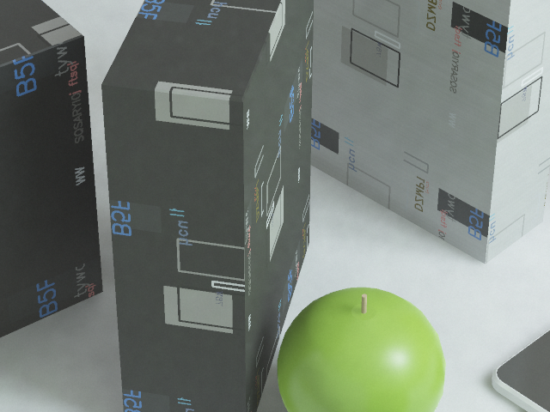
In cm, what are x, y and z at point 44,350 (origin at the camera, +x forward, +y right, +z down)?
(95.4, -12.1, 7.6)

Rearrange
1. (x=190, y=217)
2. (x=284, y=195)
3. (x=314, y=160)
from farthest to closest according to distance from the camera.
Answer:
(x=314, y=160) > (x=284, y=195) > (x=190, y=217)

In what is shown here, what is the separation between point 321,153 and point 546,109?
0.488 ft

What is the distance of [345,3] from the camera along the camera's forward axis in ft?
3.256

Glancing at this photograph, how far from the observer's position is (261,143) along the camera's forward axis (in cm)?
83.0

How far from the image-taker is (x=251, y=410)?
0.902 m

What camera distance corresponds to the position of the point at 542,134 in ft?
3.255

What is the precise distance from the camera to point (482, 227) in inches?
39.25

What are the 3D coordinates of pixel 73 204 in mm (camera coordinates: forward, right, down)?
(943, -105, -1)

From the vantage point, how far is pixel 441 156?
99.5 cm

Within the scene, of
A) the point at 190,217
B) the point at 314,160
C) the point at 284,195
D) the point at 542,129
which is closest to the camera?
the point at 190,217

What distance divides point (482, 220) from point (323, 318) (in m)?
0.164

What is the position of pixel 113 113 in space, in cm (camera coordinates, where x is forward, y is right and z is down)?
(79.1, -7.1, -4.0)

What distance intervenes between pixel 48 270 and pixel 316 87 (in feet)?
0.645

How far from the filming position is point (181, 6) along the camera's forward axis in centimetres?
83.1

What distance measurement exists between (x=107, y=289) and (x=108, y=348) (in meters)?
0.048

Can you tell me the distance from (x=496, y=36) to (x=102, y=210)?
26.2cm

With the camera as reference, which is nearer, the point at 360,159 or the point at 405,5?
the point at 405,5

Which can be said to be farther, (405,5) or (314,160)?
(314,160)

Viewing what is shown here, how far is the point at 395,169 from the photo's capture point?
1027 mm

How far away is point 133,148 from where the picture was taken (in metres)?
0.800
